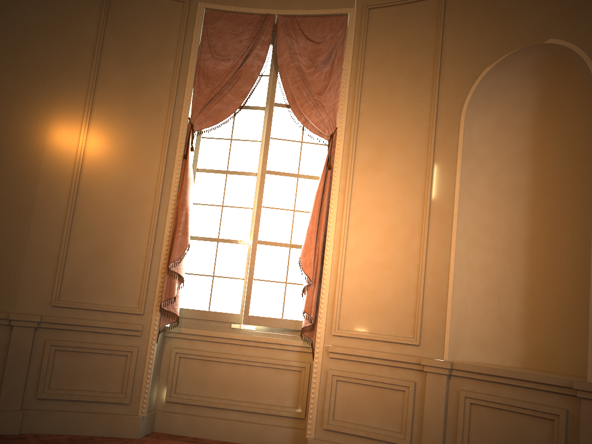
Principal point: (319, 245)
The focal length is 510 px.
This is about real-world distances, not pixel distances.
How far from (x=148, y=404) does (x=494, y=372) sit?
2.76m

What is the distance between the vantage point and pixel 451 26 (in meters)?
4.04

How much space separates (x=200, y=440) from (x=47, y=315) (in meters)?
1.58

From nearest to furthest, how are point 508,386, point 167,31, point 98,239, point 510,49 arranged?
point 508,386 < point 510,49 < point 98,239 < point 167,31

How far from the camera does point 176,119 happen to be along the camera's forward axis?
4438mm

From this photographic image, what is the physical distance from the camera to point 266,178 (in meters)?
4.47

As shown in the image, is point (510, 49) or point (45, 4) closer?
point (510, 49)

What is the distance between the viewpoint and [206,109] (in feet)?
14.6

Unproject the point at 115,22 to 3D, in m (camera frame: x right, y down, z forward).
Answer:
(-1.76, -1.93, 4.42)

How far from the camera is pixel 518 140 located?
3.98 m

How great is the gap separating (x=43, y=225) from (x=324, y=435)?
9.05 ft

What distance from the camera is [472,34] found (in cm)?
392

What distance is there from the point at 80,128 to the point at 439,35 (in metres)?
3.02

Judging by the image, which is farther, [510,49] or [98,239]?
[98,239]

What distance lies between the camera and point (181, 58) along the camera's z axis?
14.8 feet

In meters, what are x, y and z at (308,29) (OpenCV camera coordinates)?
(-0.10, -1.91, 4.53)

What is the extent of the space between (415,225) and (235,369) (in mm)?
1939

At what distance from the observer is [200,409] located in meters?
4.34

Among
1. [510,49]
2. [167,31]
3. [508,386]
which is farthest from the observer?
[167,31]

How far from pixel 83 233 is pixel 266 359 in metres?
1.82

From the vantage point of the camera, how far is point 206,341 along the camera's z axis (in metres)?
4.42

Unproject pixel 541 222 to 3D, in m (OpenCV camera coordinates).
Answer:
(1.65, -0.17, 3.80)

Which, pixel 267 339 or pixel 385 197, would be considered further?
pixel 267 339
